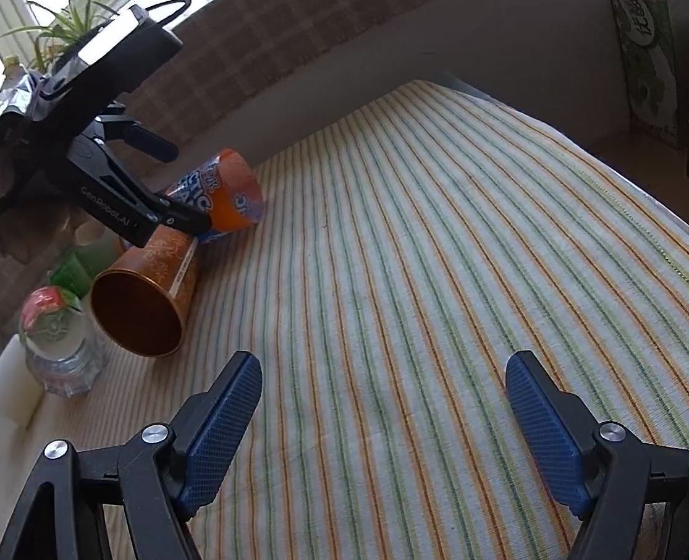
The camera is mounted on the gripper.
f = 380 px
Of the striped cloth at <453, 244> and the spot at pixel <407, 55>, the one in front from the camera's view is the striped cloth at <453, 244>.
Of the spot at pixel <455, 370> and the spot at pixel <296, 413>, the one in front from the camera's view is the spot at pixel <455, 370>.
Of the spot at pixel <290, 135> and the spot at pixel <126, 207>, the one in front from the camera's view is the spot at pixel <126, 207>.
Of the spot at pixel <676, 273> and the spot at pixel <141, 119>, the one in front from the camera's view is the spot at pixel <676, 273>.
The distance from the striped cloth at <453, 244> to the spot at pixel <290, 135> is 32 centimeters.
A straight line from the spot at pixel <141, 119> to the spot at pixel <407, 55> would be 32 centimeters long.
